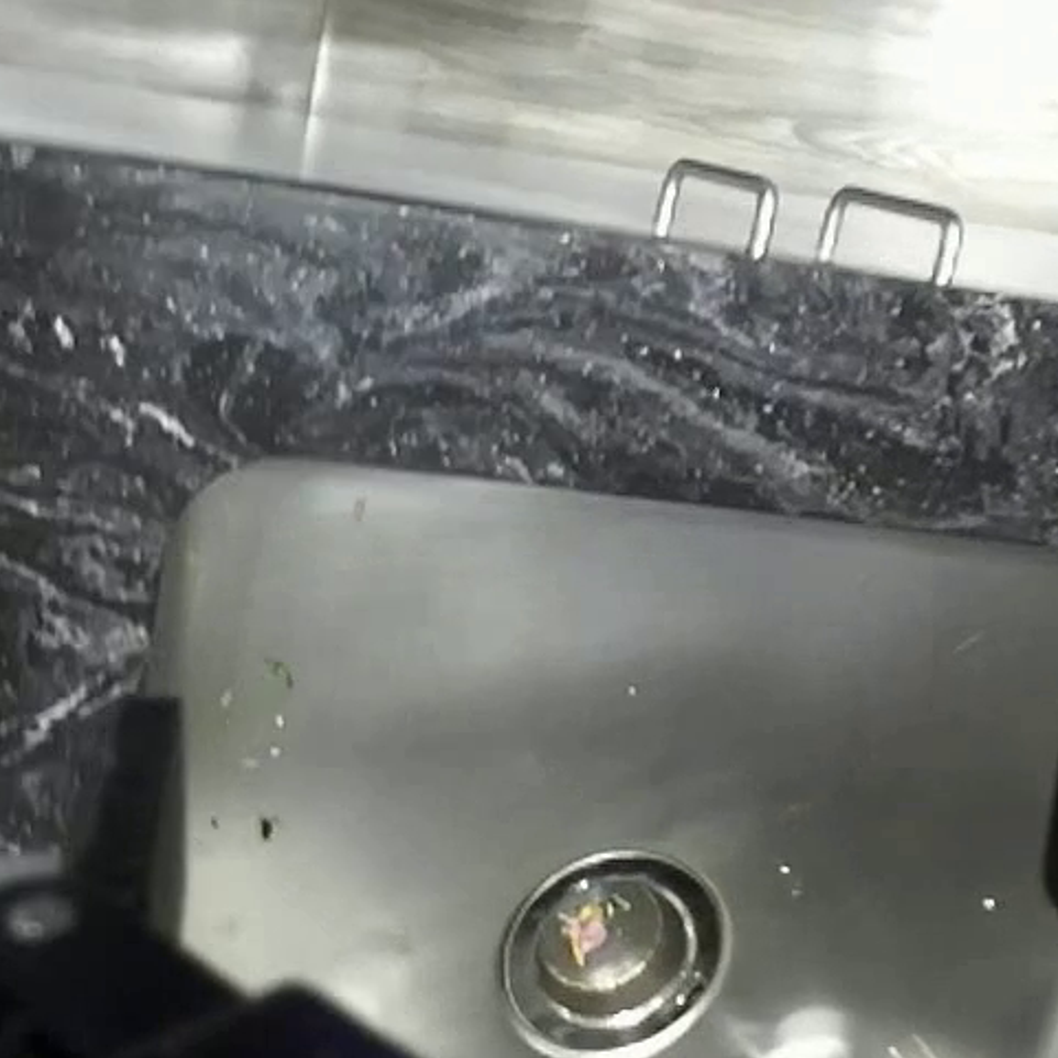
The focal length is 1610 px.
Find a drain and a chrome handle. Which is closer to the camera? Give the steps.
Drain: at (616, 933), depth ~ 80.5 cm
Chrome handle: at (764, 218), depth ~ 59.1 cm
Comparison: 59.1 < 80.5
Closer to the camera: chrome handle
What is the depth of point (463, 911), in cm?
78.0
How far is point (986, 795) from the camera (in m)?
0.791
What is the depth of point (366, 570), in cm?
69.3
